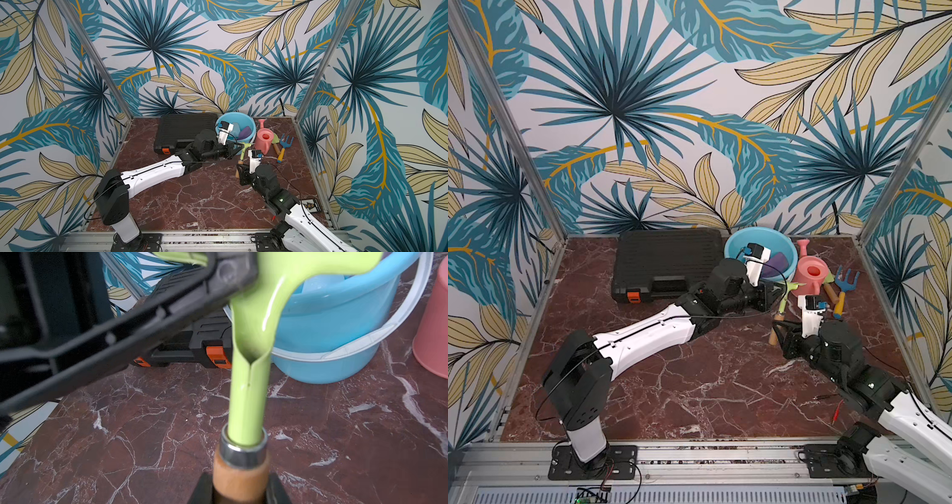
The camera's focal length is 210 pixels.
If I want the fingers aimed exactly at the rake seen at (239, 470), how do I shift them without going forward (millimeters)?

0 to the right, 27 up

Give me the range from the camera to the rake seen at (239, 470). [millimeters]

70

